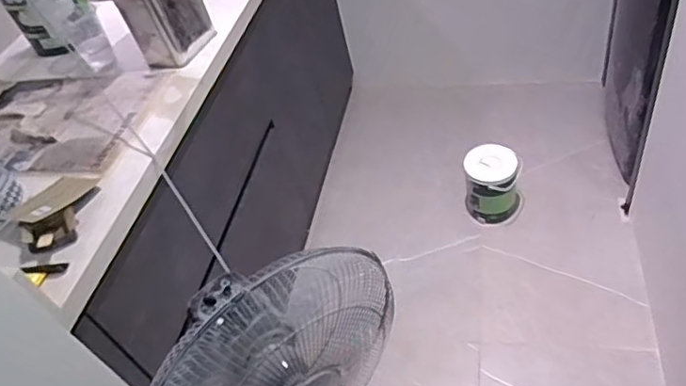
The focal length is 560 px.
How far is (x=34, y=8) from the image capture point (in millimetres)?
1323

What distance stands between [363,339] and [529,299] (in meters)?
0.916

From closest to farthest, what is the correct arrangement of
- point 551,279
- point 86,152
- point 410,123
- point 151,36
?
point 86,152 → point 151,36 → point 551,279 → point 410,123

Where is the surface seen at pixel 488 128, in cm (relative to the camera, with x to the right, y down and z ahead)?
(55.4, -24.4, 206.3)

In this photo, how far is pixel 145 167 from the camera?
1059 millimetres

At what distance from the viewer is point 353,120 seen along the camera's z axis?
225.2cm

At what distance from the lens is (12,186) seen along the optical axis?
3.426 ft

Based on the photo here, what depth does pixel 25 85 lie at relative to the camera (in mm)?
1311

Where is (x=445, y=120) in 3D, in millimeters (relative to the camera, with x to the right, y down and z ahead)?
(400, -283, 2132)

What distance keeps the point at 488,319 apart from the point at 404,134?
84.1 centimetres

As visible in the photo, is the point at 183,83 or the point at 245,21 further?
the point at 245,21

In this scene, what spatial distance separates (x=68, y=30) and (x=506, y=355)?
1.352 m

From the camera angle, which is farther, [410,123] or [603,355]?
[410,123]

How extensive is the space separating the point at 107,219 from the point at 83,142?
0.689ft

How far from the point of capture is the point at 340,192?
2012 mm

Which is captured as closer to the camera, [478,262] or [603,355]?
[603,355]

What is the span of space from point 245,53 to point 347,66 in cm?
107.0

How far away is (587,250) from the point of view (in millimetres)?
1668

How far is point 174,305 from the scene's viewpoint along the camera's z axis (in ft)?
3.492

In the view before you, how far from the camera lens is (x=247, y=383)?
32.07 inches

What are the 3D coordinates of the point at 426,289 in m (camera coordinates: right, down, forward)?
(0.251, 0.286, 1.649)

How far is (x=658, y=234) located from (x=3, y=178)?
133.6cm

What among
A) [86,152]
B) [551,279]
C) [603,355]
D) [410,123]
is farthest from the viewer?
[410,123]
